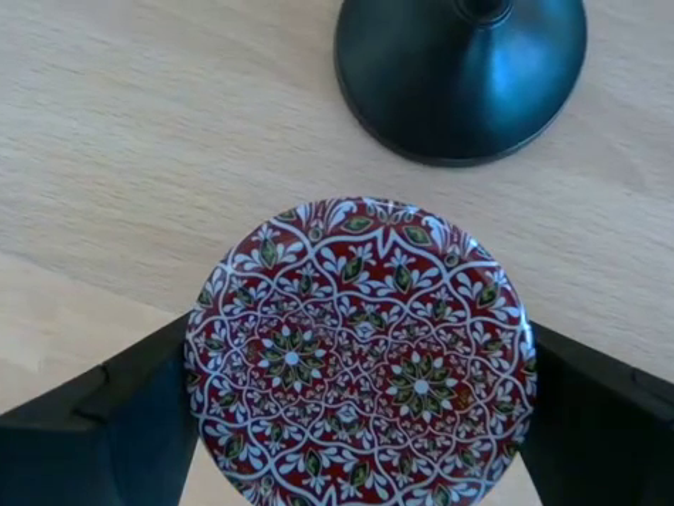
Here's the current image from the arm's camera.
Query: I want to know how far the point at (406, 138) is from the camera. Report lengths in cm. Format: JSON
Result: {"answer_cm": 12.7}
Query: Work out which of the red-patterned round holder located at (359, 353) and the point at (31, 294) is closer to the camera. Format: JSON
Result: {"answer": "red-patterned round holder located at (359, 353)"}
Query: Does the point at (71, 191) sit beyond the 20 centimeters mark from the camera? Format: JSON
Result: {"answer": false}
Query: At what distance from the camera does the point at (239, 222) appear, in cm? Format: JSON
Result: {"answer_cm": 13.5}
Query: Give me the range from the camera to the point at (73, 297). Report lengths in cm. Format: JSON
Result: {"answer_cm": 28.8}
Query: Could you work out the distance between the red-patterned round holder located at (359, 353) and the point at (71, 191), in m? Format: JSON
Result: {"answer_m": 0.107}
